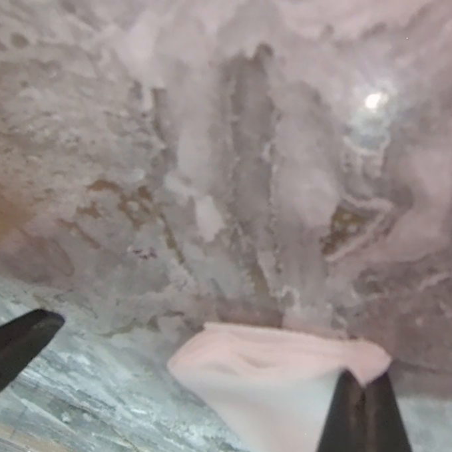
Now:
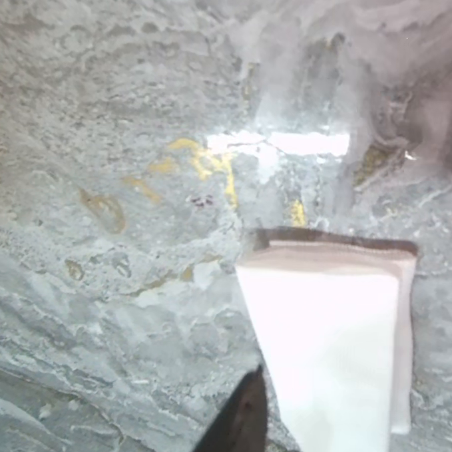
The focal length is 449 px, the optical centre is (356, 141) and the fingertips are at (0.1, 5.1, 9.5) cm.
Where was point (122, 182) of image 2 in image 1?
[56, 225]
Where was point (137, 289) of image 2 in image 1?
[108, 331]
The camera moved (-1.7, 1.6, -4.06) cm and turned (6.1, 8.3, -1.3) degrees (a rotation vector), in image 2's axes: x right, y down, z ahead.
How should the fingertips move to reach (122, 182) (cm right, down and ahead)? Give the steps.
In image 1: (56, 225)
Lens distortion: small
With the camera's turn undone = (56, 225) rotated by (-6.1, -8.3, 1.3) degrees = (-62, 281)
Shift in x = -62 − 122 = -184 px
Pixels from centre = -62 − 356 = -418 px
Depth = (focal length × move right − pixels from centre × move ahead) ÷ shift = (449 × (-1.7) − (-418) × (-4.06)) ÷ (-184) = (-763.3 − 1697.08) ÷ (-184) = -2460.38 ÷ (-184) = 13.4 cm
Right of the camera = (x − centre x) × depth ÷ focal length = (122 − 356) × 13.4 ÷ 449 = -7.0 cm
Down from the camera = (y − centre y) × depth ÷ focal length = (182 − 141) × 13.4 ÷ 449 = 1.2 cm
From the fingertips = (right, down, depth) − fingertips = (-7.0, 1.2, 13.4) − (0.1, 5.1, 9.5) = (-7.1, -3.9, 3.9) cm
Between the fingers? no
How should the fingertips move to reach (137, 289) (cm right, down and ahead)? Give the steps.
In image 1: (108, 331)
Lens distortion: small
With the camera's turn undone = (108, 331) rotated by (-6.1, -8.3, 1.3) degrees = (-9, 406)
Shift in x = -9 − 137 = -146 px
Pixels from centre = -9 − 356 = -365 px
Depth = (focal length × move right − pixels from centre × move ahead) ÷ shift = (449 × (-1.7) − (-365) × (-4.06)) ÷ (-146) = (-763.3 − 1481.9) ÷ (-146) = -2245.2 ÷ (-146) = 15.4 cm
Right of the camera ≈ -7.5 cm
Down from the camera ≈ 4.7 cm
From the fingertips = (right, down, depth) − fingertips = (-7.5, 4.7, 15.4) − (0.1, 5.1, 9.5) = (-7.6, -0.4, 5.9) cm
Between the fingers? no
